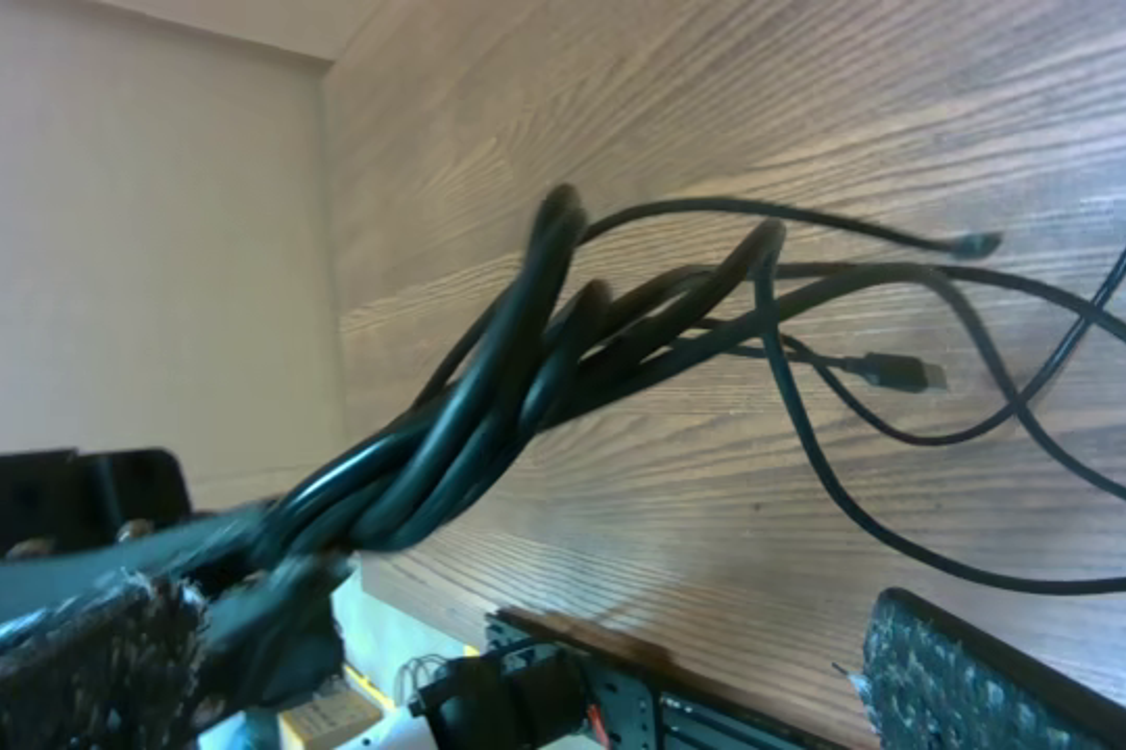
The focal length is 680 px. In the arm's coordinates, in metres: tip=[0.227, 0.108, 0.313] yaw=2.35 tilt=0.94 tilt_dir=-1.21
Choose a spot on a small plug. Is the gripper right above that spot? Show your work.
Small plug: pixel (891, 371)
Where the gripper would land: (1124, 411)
Offset right in the image ~ -0.103 m
Offset up in the image ~ 0.010 m
Image right, in the arm's axes = (cos(yaw), sin(yaw)) = (cos(2.35), sin(2.35)) = (-0.703, 0.711)
Image up, in the arm's axes = (-sin(yaw), cos(yaw)) = (-0.711, -0.703)
Move = offset right * image right + offset up * image up = -0.103 * (-0.703, 0.711) + 0.010 * (-0.711, -0.703) = (0.065, -0.080) m
New position = tip + move = (0.227, 0.108) + (0.065, -0.080) = (0.292, 0.028) m
Length of the move = sqrt(0.065**2 + (-0.080)**2) = 0.103 m
Lined up (within 0.02 m)? 0.103 >= 0.02, so no
